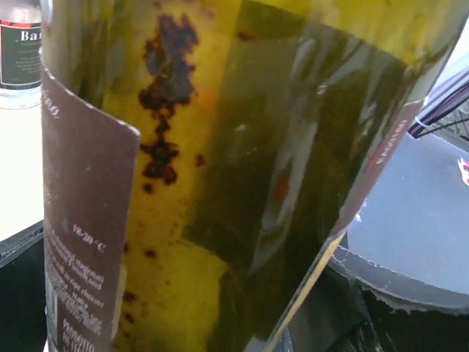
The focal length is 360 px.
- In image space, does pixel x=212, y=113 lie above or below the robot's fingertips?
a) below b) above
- b)
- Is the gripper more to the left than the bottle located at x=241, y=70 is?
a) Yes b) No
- a)
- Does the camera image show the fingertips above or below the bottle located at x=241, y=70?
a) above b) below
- b)
